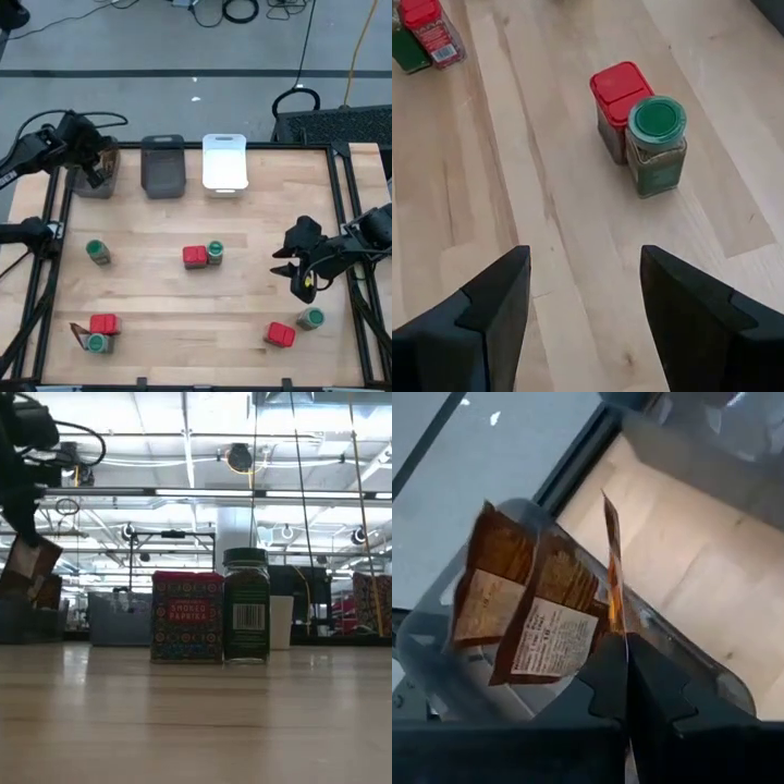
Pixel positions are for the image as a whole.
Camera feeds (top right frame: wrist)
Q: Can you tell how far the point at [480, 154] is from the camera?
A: 16.5 inches.
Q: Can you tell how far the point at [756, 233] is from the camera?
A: 13.6 inches.
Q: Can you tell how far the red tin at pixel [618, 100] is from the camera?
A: 12.7 inches.
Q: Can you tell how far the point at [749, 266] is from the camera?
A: 13.2 inches.
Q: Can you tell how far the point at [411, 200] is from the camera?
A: 16.0 inches.
